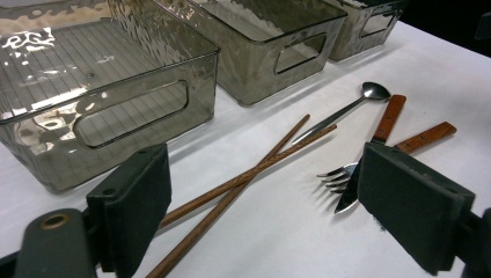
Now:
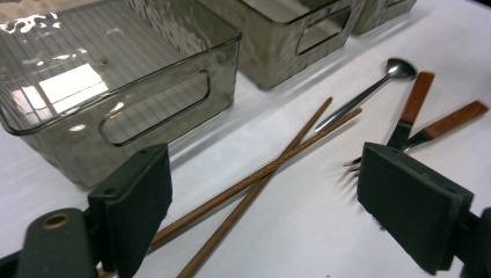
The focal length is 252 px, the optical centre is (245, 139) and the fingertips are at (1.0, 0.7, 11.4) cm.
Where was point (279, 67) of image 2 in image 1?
[258, 85]
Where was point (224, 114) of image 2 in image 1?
[203, 126]
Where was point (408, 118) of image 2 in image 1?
[380, 135]
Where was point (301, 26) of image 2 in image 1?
[278, 46]
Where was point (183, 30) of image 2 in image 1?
[169, 48]
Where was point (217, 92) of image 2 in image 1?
[196, 103]
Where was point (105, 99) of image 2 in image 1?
[82, 97]
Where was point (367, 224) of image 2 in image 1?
[340, 234]
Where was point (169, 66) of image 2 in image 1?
[147, 72]
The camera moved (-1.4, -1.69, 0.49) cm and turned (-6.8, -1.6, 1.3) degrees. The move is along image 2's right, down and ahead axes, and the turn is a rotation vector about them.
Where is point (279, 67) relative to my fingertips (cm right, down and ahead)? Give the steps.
Same point in image 1: (258, 85)
Lens distortion: small
With the camera's turn undone = (258, 85) rotated by (6.8, 1.6, -1.3) degrees = (264, 52)
Shift in x = 264 - 279 = -15 px
Pixels from centre = 264 - 245 = 19 px
Depth = (focal length · move right - pixels from centre · move ahead) / shift = (252 · (-1.4) - 19 · 0.49) / (-15) = (-352.8 - 9.31) / (-15) = -362.11 / (-15) = 24.1 cm
Right of the camera = (x - centre x) · depth / focal length = (279 - 245) · 24.1 / 252 = 3.3 cm
Down from the camera = (y - centre y) · depth / focal length = (67 - 139) · 24.1 / 252 = -6.9 cm
From the fingertips = (right, down, depth) - fingertips = (3.3, -6.9, 24.1) - (1.0, 0.7, 11.4) = (2.3, -7.6, 12.7) cm
Between the fingers? no
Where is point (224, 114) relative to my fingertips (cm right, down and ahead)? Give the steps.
Same point in image 1: (203, 126)
Lens distortion: small
With the camera's turn undone = (203, 126) rotated by (6.8, 1.6, -1.3) degrees = (209, 97)
Shift in y = 97 - 114 = -17 px
Pixels from centre = 97 - 139 = -42 px
Depth = (focal length · move down - pixels from centre · move ahead) / shift = (252 · (-1.69) - (-42) · 0.49) / (-17) = (-425.88 - (-20.58)) / (-17) = -405.3 / (-17) = 23.8 cm
Right of the camera = (x - centre x) · depth / focal length = (224 - 245) · 23.8 / 252 = -2.0 cm
Down from the camera = (y - centre y) · depth / focal length = (114 - 139) · 23.8 / 252 = -2.4 cm
From the fingertips = (right, down, depth) - fingertips = (-2.0, -2.4, 23.8) - (1.0, 0.7, 11.4) = (-3.0, -3.1, 12.4) cm
Between the fingers? no
